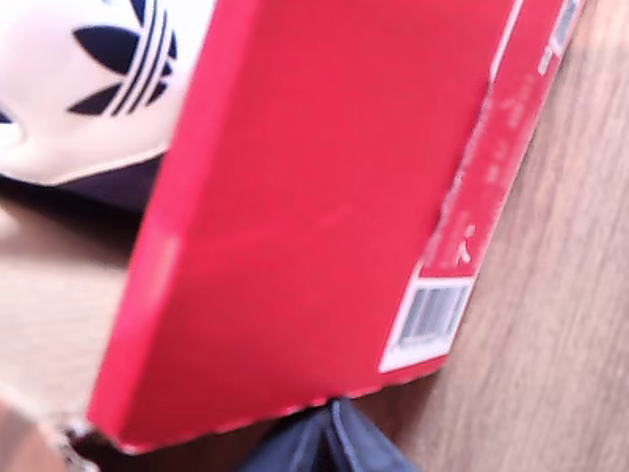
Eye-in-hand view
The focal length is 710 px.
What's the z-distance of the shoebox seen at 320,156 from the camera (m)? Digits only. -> 0.093
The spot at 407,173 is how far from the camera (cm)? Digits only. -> 11.5
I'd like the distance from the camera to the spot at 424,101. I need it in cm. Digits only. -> 11.1
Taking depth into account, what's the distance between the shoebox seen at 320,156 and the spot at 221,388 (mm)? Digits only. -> 33
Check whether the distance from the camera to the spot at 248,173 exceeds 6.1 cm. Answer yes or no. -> Yes
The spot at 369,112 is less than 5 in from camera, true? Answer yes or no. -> Yes
